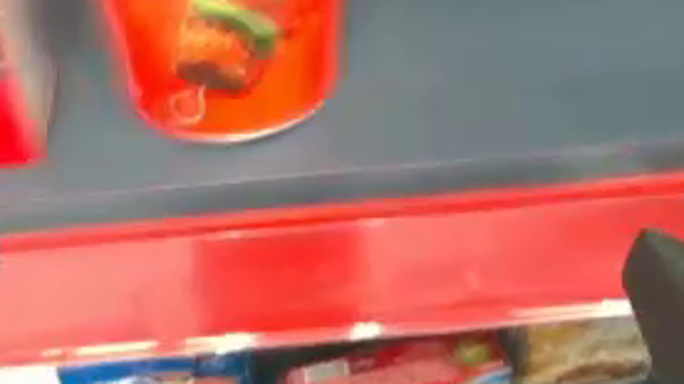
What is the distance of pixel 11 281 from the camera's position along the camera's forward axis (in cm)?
21.7

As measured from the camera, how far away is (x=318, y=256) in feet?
0.729

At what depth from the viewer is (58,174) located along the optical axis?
0.745 ft

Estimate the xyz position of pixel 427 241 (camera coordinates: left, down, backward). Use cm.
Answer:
(-2.2, 1.4, -22.2)

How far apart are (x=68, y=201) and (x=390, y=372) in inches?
12.32

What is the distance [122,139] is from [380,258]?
8.3cm

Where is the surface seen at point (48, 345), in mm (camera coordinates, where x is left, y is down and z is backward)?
(86, 45, -227)

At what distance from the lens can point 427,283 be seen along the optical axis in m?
0.230

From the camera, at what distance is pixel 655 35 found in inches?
9.35

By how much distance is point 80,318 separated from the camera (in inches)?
8.82

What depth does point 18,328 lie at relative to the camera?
224 millimetres

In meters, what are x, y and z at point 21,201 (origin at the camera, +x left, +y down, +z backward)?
(0.090, 0.002, -0.222)

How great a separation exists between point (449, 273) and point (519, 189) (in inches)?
1.19

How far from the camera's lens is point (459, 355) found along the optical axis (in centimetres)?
50.6

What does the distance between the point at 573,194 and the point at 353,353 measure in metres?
0.307

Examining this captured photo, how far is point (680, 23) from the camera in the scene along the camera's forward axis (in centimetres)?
24.2
